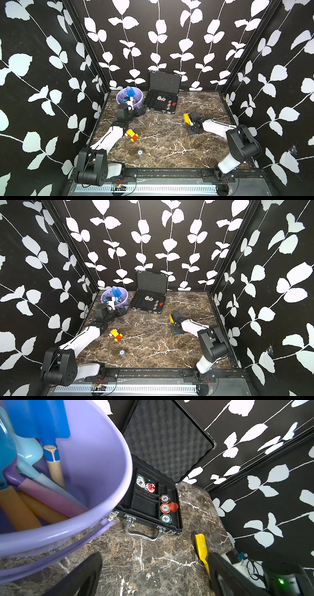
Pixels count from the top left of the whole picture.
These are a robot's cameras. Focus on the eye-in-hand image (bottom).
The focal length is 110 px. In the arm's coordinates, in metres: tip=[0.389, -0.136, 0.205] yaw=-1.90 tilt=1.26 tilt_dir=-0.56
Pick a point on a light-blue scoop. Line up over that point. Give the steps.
Light-blue scoop: at (28, 452)
Spot straight below the gripper: (96, 579)
Error right in the picture ≈ -0.161 m
Error up in the picture ≈ 0.124 m
Picture right, in the arm's axes = (cos(yaw), sin(yaw)) = (cos(-1.90), sin(-1.90)) = (-0.323, -0.946)
Picture up, in the arm's axes = (-sin(yaw), cos(yaw)) = (0.946, -0.323)
Move = error right × picture right + error up × picture up = -0.161 × (-0.323, -0.946) + 0.124 × (0.946, -0.323) = (0.169, 0.112) m
Goal = tip + move = (0.389, -0.136) + (0.169, 0.112) = (0.558, -0.024) m
Distance to move = √(0.169² + 0.112²) = 0.203 m
Already lined up (within 0.02 m)? 0.203 ≥ 0.02, so no
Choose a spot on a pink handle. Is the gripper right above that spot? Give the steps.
Pink handle: at (51, 498)
Spot straight below the gripper: (96, 579)
Error right in the picture ≈ -0.113 m
Error up in the picture ≈ 0.083 m
Picture right, in the arm's axes = (cos(yaw), sin(yaw)) = (cos(-1.90), sin(-1.90)) = (-0.323, -0.946)
Picture up, in the arm's axes = (-sin(yaw), cos(yaw)) = (0.946, -0.323)
Move = error right × picture right + error up × picture up = -0.113 × (-0.323, -0.946) + 0.083 × (0.946, -0.323) = (0.115, 0.080) m
Goal = tip + move = (0.389, -0.136) + (0.115, 0.080) = (0.504, -0.056) m
Distance to move = √(0.115² + 0.080²) = 0.140 m
Lined up (within 0.02 m)? 0.140 ≥ 0.02, so no
